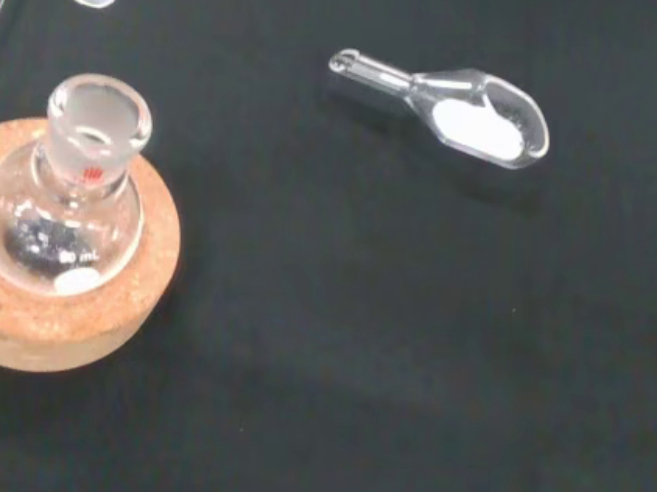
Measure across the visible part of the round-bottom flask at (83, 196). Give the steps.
Actual size ≈ 4.5 cm
Edge pixels: (23, 146), (138, 241)
Size in the image = √((138 - 23)² + (241 - 146)²) = 149 px
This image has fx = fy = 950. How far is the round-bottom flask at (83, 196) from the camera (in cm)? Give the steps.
Depth = focal length × actual size / size in the image = 950 × 4.5 / 149 = 28.7 cm
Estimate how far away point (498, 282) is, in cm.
40.1
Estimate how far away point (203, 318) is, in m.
0.34
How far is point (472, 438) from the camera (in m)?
0.36
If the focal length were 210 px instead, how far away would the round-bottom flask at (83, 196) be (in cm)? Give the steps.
Depth = focal length × actual size / size in the image = 210 × 4.5 / 149 = 6.3 cm
